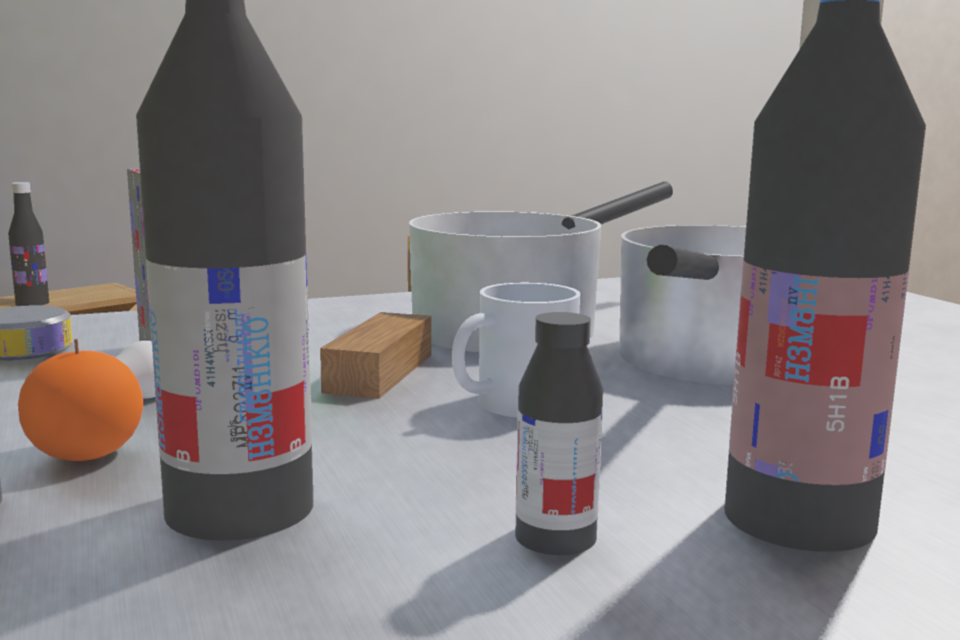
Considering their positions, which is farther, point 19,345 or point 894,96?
point 19,345

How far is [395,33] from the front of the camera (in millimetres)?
3059

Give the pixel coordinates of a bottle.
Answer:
(824, 288)

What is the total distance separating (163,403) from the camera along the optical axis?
528mm

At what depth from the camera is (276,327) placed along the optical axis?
0.519 metres

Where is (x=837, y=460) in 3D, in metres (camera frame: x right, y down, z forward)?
(0.194, 0.076, 0.516)

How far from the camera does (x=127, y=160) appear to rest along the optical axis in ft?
10.425

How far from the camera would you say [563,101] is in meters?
3.094

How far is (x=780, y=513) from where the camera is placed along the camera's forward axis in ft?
1.744

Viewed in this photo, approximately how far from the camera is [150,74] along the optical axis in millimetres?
3110

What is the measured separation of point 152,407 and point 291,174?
0.325m

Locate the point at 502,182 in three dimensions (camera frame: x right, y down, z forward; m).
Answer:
(0.075, -0.457, 3.160)

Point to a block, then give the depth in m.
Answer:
[375,354], 0.776 m

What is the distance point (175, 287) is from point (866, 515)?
15.72 inches

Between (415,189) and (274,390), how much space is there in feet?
8.831

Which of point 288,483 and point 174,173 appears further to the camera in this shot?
point 288,483

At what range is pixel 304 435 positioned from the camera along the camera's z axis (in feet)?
1.815

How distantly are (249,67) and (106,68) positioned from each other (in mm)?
2921

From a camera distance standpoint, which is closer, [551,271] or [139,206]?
[139,206]
